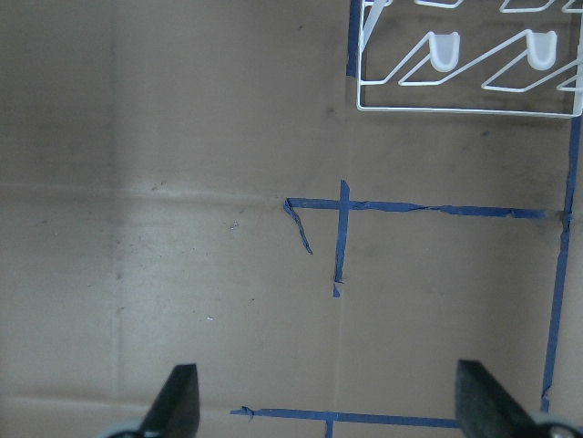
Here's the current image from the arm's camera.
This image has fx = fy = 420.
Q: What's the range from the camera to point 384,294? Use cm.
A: 46.5 cm.
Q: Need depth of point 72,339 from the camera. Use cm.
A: 48.1 cm.
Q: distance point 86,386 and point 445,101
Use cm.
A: 50.9 cm.
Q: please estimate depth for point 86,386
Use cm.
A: 48.6 cm.
